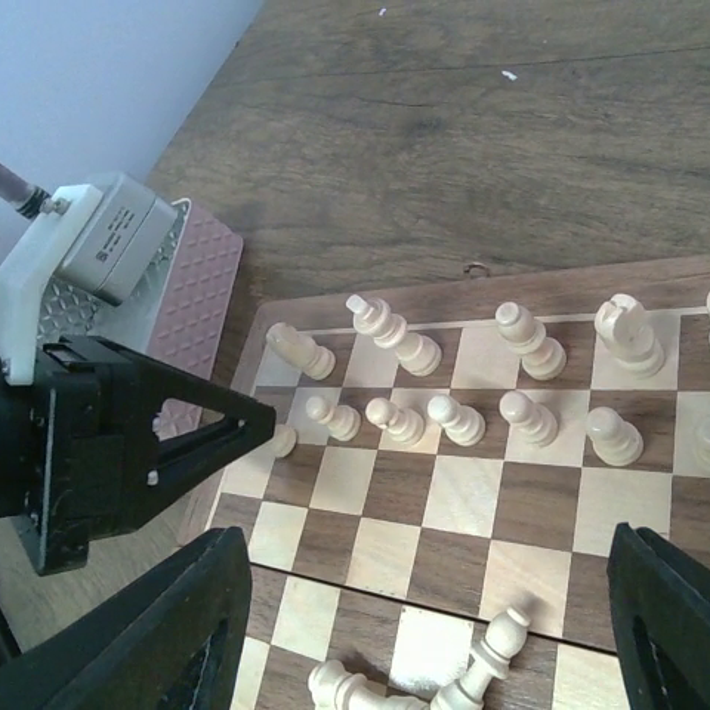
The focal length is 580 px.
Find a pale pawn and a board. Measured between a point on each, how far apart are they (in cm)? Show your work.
Pale pawn: pixel (462, 422), depth ≈ 22.7 cm
Board: pixel (443, 528), depth ≈ 22.4 cm
Offset across the image ≈ 4.2 cm
Depth offset = 22.7 − 22.4 = 0.3 cm
Distance = √(offset across the image² + depth offset²) = √(4.2² + 0.3²) = 4.2 cm
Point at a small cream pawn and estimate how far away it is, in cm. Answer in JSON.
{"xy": [617, 440], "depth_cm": 18.8}
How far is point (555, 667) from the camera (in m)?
0.184
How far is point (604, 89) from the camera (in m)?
0.314
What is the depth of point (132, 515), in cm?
20.5
